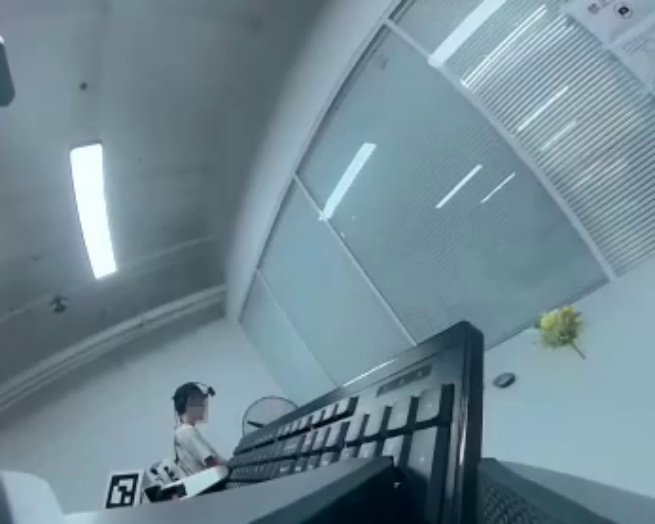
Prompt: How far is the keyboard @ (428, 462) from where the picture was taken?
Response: around 8.6cm

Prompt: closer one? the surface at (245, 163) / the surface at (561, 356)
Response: the surface at (561, 356)

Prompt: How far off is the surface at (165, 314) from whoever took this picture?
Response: around 336.6cm

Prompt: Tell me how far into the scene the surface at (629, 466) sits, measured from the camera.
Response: around 17.4cm

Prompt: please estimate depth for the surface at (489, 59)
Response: around 96.9cm

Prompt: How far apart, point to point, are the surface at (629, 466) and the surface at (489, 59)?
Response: around 140.9cm

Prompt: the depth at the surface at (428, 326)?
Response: around 147.6cm

